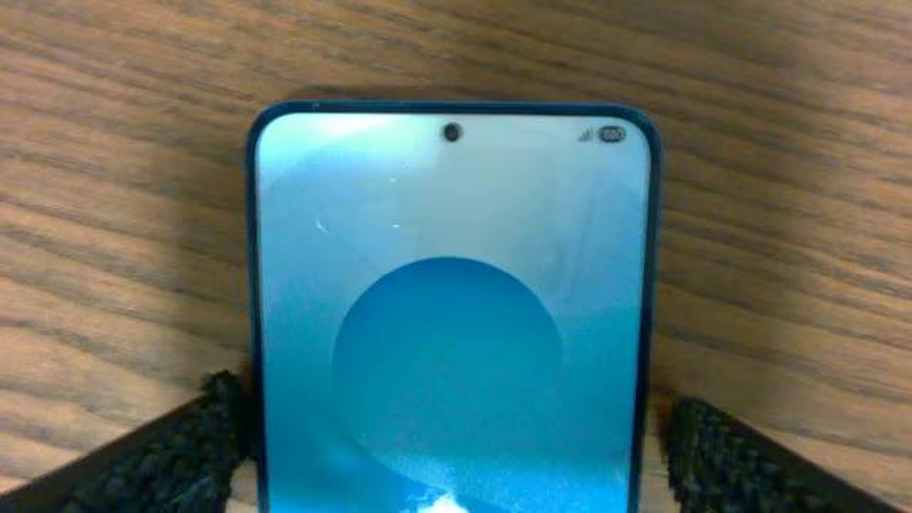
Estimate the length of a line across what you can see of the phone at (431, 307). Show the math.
Physical size: about 7.5 cm
Edge pixels: (252, 307), (651, 307)
Size in the image = 651 - 252 = 399 px
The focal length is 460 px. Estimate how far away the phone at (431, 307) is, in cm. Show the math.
Distance = focal length * physical size / size in the image = 460 * 7.5 / 399 = 8.6 cm
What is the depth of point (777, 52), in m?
0.090
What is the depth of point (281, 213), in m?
0.084
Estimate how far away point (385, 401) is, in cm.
8.8
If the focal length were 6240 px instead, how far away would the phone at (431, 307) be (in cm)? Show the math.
Distance = focal length * physical size / size in the image = 6240 * 7.5 / 399 = 117.3 cm
